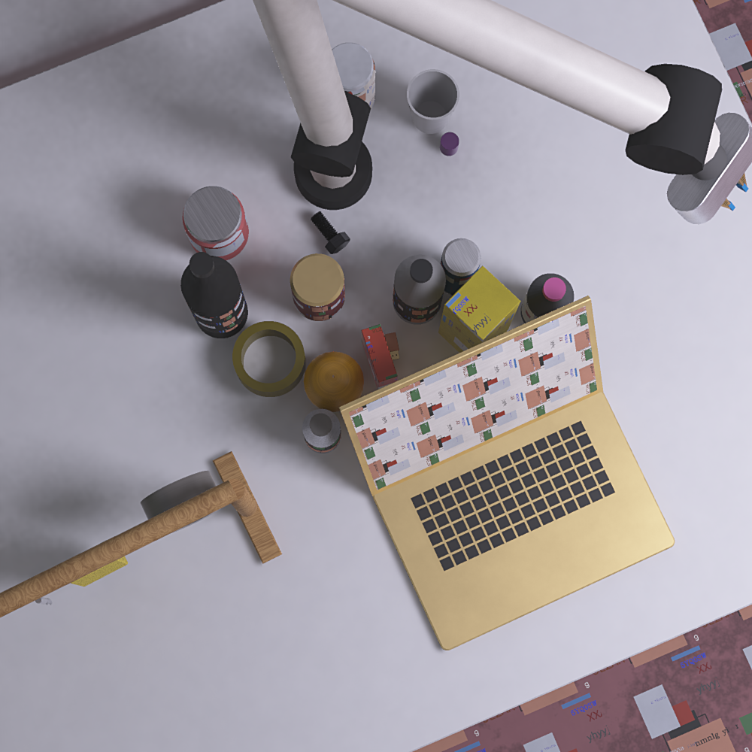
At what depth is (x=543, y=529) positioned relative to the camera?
2.338 m

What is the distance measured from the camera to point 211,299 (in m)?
2.185

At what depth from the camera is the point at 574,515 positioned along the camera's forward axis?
92.18 inches

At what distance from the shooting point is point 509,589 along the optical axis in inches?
91.49

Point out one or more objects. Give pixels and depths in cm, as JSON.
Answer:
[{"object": "can", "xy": [317, 286], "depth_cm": 229.2}]

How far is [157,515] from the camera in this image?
2092 mm

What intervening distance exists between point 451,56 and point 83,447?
2.546 feet

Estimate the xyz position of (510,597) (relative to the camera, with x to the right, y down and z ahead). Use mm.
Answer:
(186, 305, 2322)

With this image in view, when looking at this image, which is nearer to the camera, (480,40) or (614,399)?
(480,40)

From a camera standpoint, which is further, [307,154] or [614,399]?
[614,399]

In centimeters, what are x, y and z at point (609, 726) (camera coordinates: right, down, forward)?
(40.3, 60.6, 291.2)

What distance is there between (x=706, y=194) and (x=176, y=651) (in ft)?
3.145

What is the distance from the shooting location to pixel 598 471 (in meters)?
2.352

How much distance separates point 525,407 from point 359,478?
0.826ft

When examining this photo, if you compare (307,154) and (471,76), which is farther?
(471,76)

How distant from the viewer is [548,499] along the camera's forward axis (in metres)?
2.344

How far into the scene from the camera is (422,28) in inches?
66.95

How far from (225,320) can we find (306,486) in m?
0.264
